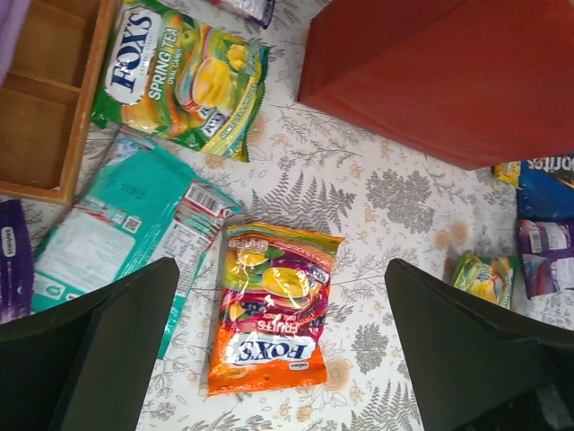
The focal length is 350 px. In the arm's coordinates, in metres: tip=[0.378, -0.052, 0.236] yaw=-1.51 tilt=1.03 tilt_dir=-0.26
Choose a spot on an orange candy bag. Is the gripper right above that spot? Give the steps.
Orange candy bag: at (278, 268)
Spot straight below the gripper: (185, 254)
Offset right in the image ~ 0.096 m
Offset up in the image ~ -0.016 m
Image right, in the arm's axes = (cos(yaw), sin(yaw)) = (cos(-1.51), sin(-1.51)) = (0.061, -0.998)
Image up, in the arm's axes = (-sin(yaw), cos(yaw)) = (0.998, 0.061)
Move = offset right * image right + offset up * image up = 0.096 * (0.061, -0.998) + (-0.016) * (0.998, 0.061) = (-0.010, -0.097) m
Goal = tip + move = (0.378, -0.052) + (-0.010, -0.097) = (0.368, -0.149) m
Distance to move = sqrt((-0.010)**2 + (-0.097)**2) = 0.098 m
Lined up (within 0.02 m)? 0.098 >= 0.02, so no
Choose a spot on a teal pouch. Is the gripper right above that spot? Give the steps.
Teal pouch: at (146, 210)
Spot straight below the gripper: (185, 254)
Offset right in the image ~ -0.035 m
Offset up in the image ~ 0.039 m
Image right, in the arm's axes = (cos(yaw), sin(yaw)) = (cos(-1.51), sin(-1.51)) = (0.061, -0.998)
Image up, in the arm's axes = (-sin(yaw), cos(yaw)) = (0.998, 0.061)
Move = offset right * image right + offset up * image up = -0.035 * (0.061, -0.998) + 0.039 * (0.998, 0.061) = (0.037, 0.037) m
Goal = tip + move = (0.378, -0.052) + (0.037, 0.037) = (0.415, -0.015) m
Distance to move = sqrt(0.037**2 + 0.037**2) = 0.052 m
Lined up (within 0.02 m)? 0.052 >= 0.02, so no
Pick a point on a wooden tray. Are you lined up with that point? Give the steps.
Wooden tray: at (47, 93)
Spot straight below the gripper: (185, 254)
Offset right in the image ~ -0.114 m
Offset up in the image ~ 0.130 m
Image right, in the arm's axes = (cos(yaw), sin(yaw)) = (cos(-1.51), sin(-1.51)) = (0.061, -0.998)
Image up, in the arm's axes = (-sin(yaw), cos(yaw)) = (0.998, 0.061)
Move = offset right * image right + offset up * image up = -0.114 * (0.061, -0.998) + 0.130 * (0.998, 0.061) = (0.123, 0.122) m
Goal = tip + move = (0.378, -0.052) + (0.123, 0.122) = (0.501, 0.070) m
Distance to move = sqrt(0.123**2 + 0.122**2) = 0.173 m
Lined up (within 0.02 m)? 0.173 >= 0.02, so no
